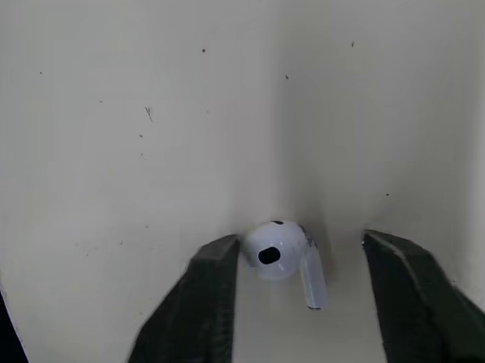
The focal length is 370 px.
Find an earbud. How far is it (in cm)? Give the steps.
Location: (277, 248)
Opposite edges: (262, 224), (321, 307)
Span in the image = sqrt((321 - 262)^2 + (307 - 224)^2) = 102 px
Real span ≈ 2.9 cm
Distance from the camera = focal length * real span / span in the image = 370 * 2.9 / 102 = 10.5 cm
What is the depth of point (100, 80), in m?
0.09
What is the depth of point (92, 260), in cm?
10.5
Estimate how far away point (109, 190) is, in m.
0.10
